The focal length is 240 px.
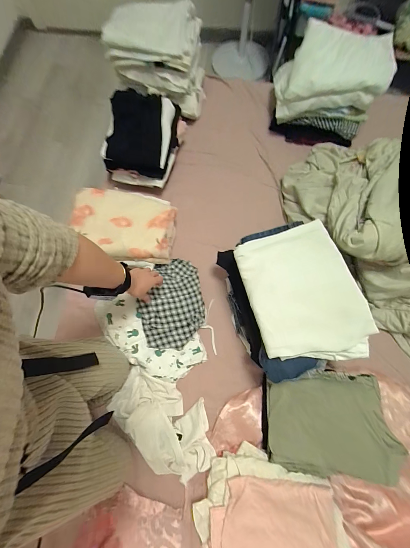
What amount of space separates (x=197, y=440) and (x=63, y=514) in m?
0.320

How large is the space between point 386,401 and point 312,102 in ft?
3.159

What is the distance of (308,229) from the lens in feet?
1.941

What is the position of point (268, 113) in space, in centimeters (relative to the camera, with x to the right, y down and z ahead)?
(25.8, -65.6, 96.3)

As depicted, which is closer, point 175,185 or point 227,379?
point 227,379

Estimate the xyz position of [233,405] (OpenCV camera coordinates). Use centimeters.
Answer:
(8.1, 37.9, 68.0)

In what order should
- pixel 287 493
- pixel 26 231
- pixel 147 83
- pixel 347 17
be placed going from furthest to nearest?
pixel 347 17
pixel 147 83
pixel 287 493
pixel 26 231

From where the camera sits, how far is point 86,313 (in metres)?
0.789

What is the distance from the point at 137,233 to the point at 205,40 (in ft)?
4.711

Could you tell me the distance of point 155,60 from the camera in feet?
2.668

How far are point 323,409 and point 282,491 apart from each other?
8.02 inches

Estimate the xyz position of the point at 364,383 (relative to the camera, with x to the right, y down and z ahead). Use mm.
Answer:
(430, 293, 634)

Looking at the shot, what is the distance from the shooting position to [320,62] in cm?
78.7

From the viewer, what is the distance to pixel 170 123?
0.835 m

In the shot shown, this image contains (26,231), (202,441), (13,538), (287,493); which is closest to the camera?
(26,231)

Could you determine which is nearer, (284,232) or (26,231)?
(26,231)

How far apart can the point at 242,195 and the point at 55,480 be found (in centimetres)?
94.4

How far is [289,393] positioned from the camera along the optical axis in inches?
24.35

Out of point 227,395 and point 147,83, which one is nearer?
point 227,395

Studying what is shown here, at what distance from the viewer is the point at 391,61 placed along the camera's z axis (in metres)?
0.702

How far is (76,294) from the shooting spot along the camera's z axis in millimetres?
778

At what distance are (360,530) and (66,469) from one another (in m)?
0.686

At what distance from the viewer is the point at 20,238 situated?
240 millimetres
